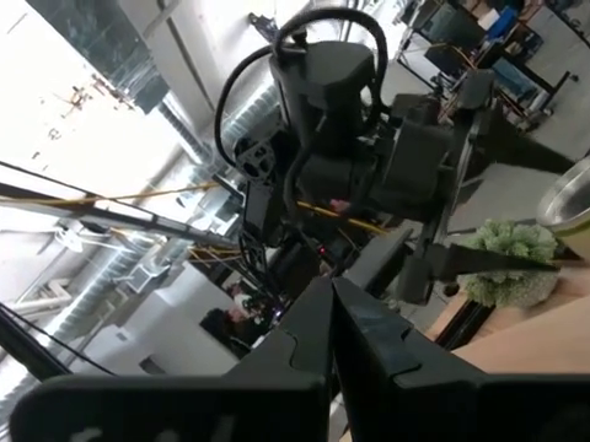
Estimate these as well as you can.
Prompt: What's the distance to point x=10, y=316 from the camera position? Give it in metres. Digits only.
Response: 0.707

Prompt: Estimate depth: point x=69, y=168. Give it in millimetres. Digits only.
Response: 3073

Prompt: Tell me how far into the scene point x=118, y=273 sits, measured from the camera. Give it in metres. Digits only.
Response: 4.284

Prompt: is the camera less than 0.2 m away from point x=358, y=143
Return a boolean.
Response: False

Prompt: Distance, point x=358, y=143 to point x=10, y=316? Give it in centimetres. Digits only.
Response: 71.9

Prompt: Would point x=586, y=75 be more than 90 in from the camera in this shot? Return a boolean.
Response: True

